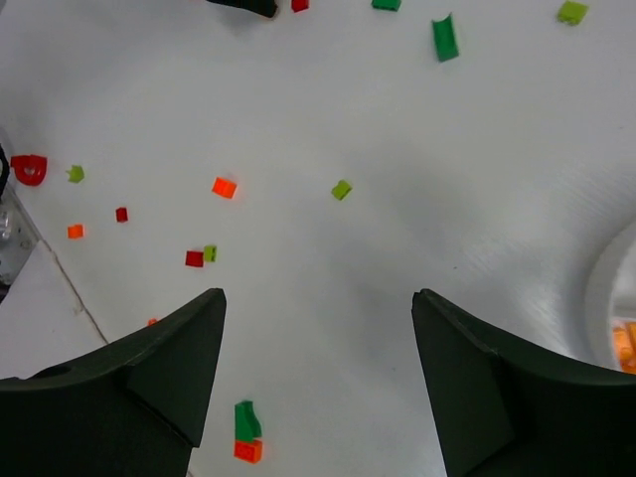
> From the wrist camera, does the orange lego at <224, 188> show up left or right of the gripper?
Relative to the gripper, the orange lego at <224, 188> is on the left.
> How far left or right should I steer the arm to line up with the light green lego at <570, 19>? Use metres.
The off-center distance of the light green lego at <570, 19> from the gripper centerline is 0.179 metres right.
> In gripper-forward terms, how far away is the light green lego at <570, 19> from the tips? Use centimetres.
Counting only the direction the gripper points, the light green lego at <570, 19> is ahead of the jaw tips by 21.7 centimetres.
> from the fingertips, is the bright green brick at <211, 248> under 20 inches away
Yep
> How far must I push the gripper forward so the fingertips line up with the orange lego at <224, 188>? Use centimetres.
Along the tool axis, the orange lego at <224, 188> sits beyond the tool tip by 21.1 centimetres.
